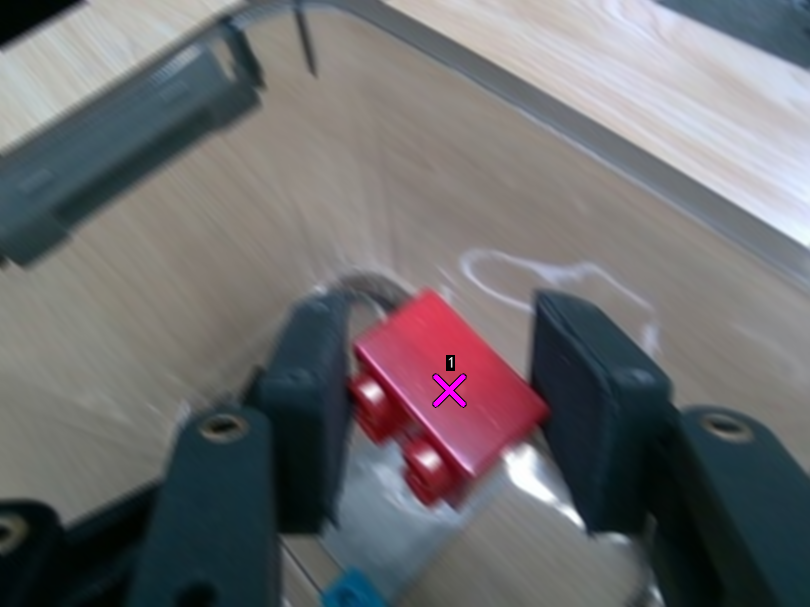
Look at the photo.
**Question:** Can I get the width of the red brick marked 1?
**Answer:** 3.1 cm

